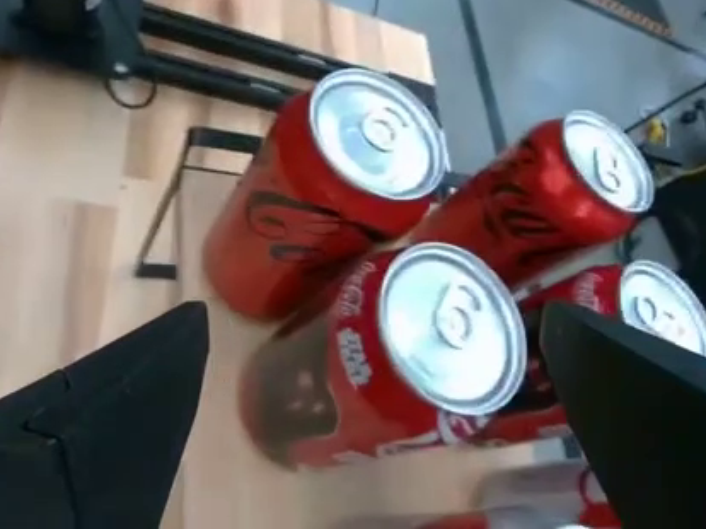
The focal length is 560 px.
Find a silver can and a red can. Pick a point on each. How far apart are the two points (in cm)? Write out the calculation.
Silver can: at (377, 133), depth ≈ 19.3 cm
Red can: at (343, 176), depth ≈ 17.8 cm
Offset in the image plane ≈ 2.0 cm
Depth offset = 19.3 - 17.8 = 1.5 cm
Total distance = sqrt(offset in the image plane^2 + depth offset^2) = sqrt(2.0^2 + 1.5^2) = 2.5 cm
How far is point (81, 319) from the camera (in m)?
0.377
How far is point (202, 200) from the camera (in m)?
0.292
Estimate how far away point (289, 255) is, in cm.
21.1
